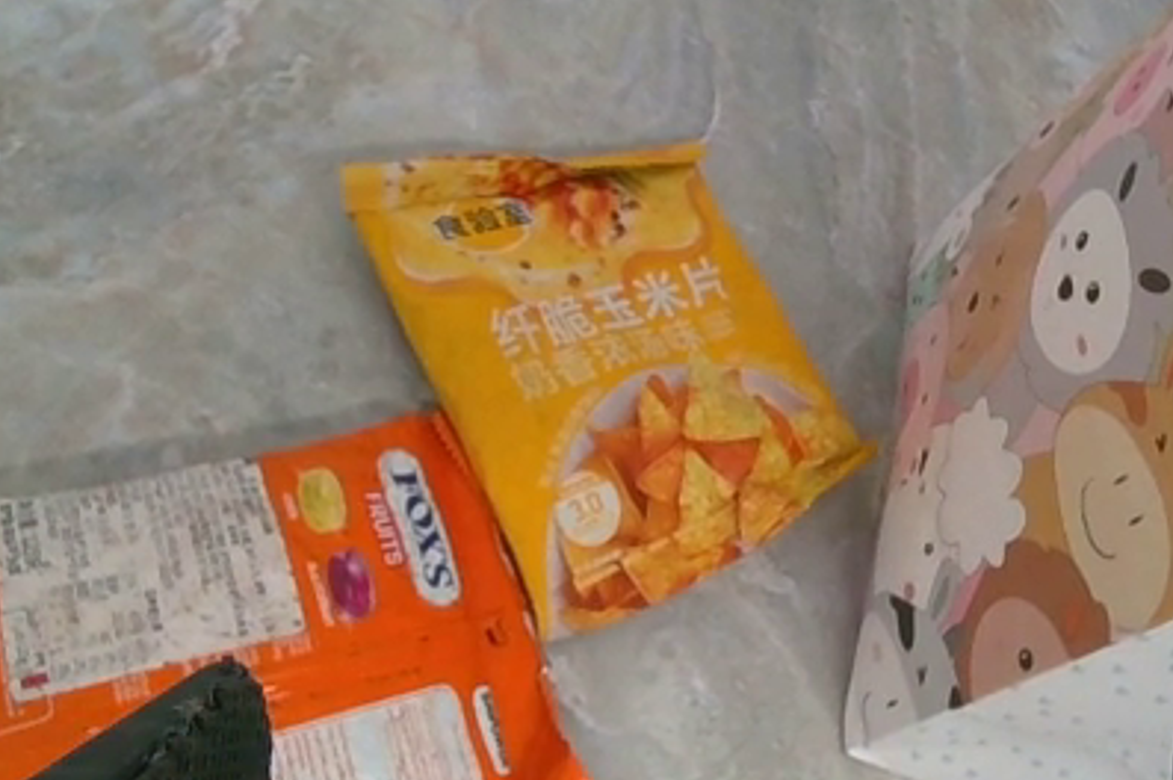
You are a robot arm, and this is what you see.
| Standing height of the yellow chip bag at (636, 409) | 2.4 cm |
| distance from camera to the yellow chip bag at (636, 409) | 34.4 cm |
